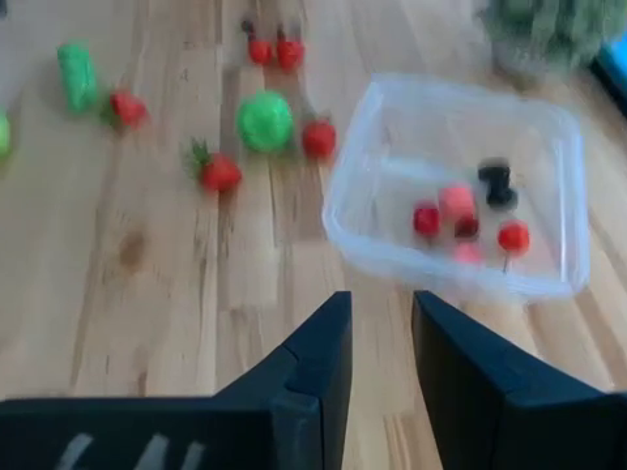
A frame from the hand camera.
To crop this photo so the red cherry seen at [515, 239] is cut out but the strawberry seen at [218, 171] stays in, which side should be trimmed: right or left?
Right
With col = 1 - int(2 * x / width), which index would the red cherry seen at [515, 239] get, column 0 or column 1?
Column 0
